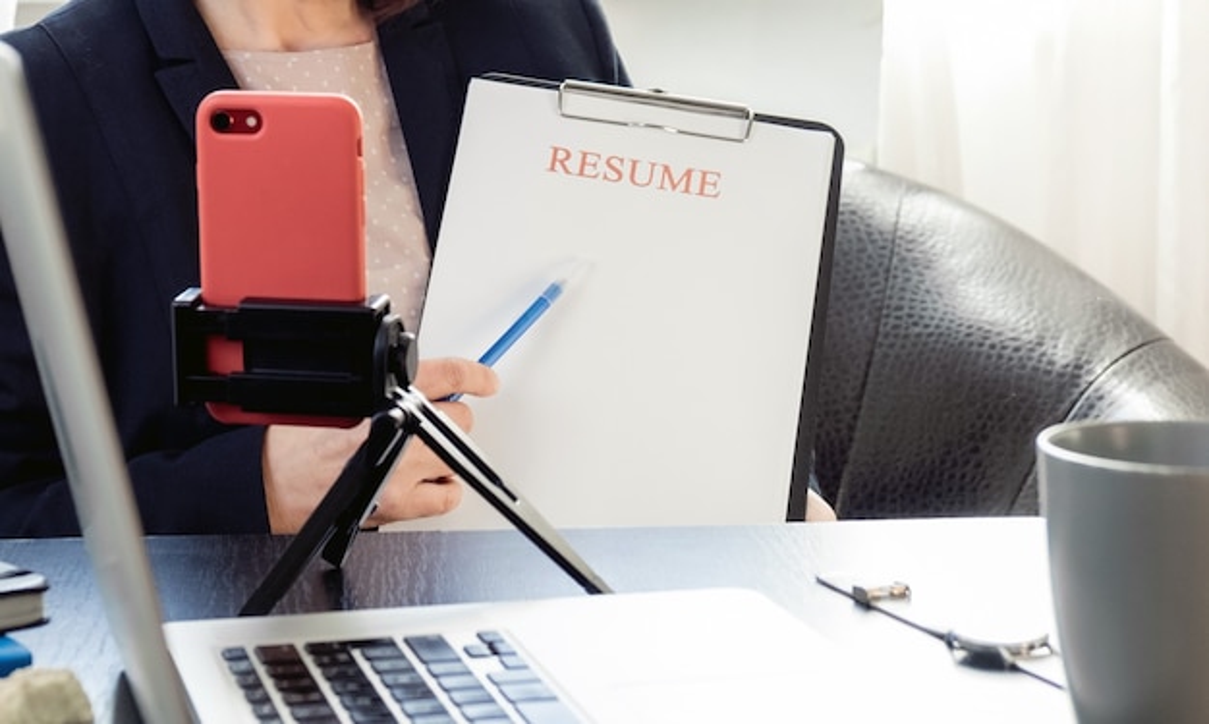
<question>how long the metal clipboard clip in real life
Measure in cm. Leave out the unit.</question>
<answer>11</answer>
<question>Which of the metal clipboard clip or the pink phone case is the shorter distance from the camera?</question>
<answer>pink phone case</answer>
<question>the tripod how wide
Measure in cm. Leave out the unit.</question>
<answer>15</answer>
<question>How long is the tripod, measured along its longest visible side? Measure in cm. Leave out the unit.</question>
<answer>23</answer>
<question>How long would a straight line from the tripod at (340, 387) to the metal clipboard clip at (655, 111) be? Measure in cm. Leave out the unit.</question>
<answer>41</answer>
<question>I'd like the distance from the camera to the clipboard. Measure in cm. Leave out the unit.</question>
<answer>145</answer>
<question>How broad is the clipboard? Measure in cm. Leave out the unit.</question>
<answer>24</answer>
